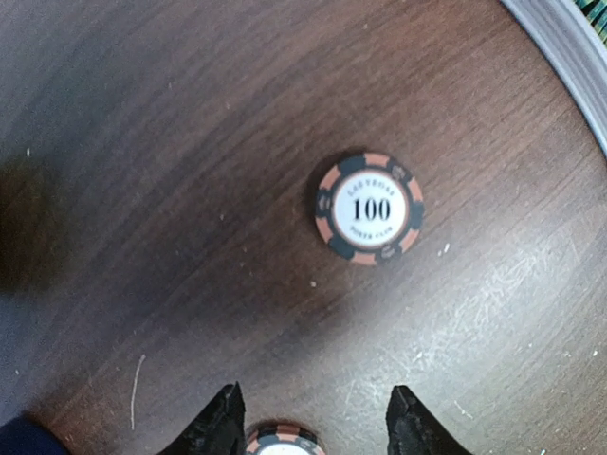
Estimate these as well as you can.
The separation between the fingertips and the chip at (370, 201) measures 71 millimetres.
